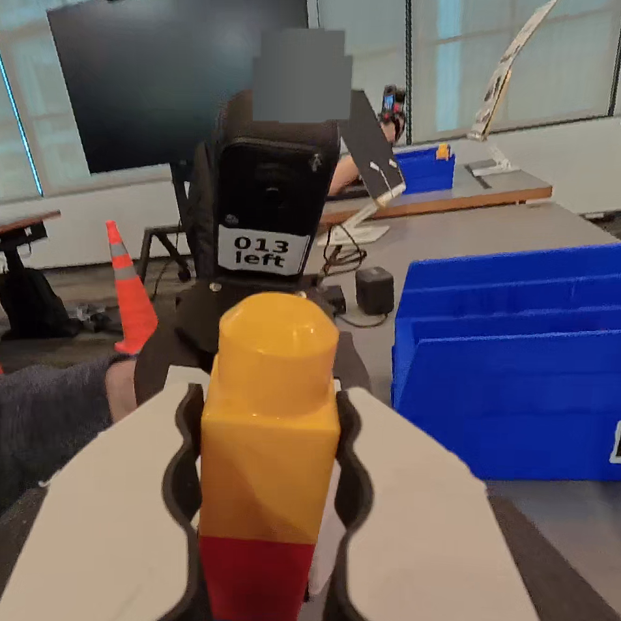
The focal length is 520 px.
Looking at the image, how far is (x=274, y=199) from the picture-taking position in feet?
0.715

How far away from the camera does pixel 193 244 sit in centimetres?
240.8

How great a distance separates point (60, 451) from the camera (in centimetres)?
33.2

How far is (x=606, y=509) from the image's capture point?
30.2 cm

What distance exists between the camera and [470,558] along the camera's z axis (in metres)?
0.075

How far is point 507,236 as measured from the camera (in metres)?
1.324

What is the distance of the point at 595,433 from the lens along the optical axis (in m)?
0.315

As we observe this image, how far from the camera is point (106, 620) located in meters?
0.059
